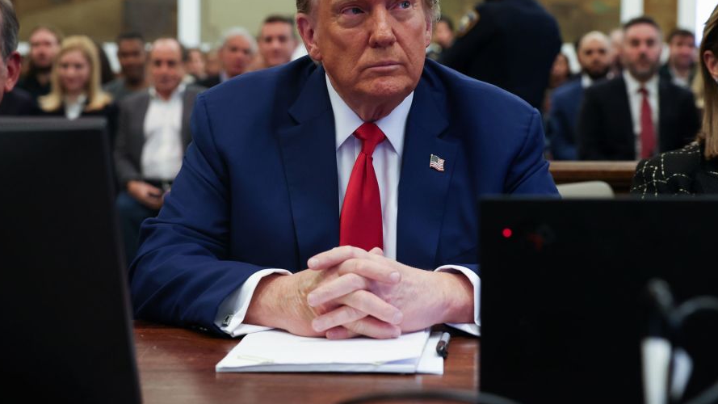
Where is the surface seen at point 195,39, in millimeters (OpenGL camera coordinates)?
(-1898, 1884, -12948)

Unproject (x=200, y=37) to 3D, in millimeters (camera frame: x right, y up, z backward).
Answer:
(-1844, 1915, -12962)

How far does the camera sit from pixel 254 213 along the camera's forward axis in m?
2.18

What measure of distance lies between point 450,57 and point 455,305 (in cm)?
436

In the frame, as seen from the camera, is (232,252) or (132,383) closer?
(132,383)

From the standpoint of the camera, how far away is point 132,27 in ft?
42.7

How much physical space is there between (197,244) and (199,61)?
847cm

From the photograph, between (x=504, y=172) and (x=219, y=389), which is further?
(x=504, y=172)

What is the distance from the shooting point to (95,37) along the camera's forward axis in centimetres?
1301

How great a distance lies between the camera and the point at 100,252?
3.70 feet

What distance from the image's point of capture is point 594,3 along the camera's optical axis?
41.7 ft

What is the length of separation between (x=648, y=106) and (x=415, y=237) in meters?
5.03

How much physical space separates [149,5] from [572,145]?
21.8ft

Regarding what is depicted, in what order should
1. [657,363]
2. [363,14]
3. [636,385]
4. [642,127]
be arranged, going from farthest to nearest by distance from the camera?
1. [642,127]
2. [363,14]
3. [636,385]
4. [657,363]

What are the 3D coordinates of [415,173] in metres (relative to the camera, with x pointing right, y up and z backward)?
(0.11, 0.06, -2.17)

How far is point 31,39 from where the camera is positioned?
31.1 feet

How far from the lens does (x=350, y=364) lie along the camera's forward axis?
5.10 ft

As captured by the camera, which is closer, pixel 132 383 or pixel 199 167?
pixel 132 383

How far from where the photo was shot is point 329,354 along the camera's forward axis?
5.28ft

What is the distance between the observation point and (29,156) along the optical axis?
43.7 inches

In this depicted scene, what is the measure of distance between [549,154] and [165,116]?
9.60 feet

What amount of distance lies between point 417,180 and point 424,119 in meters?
0.14

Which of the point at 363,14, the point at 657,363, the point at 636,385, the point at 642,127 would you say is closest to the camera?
the point at 657,363
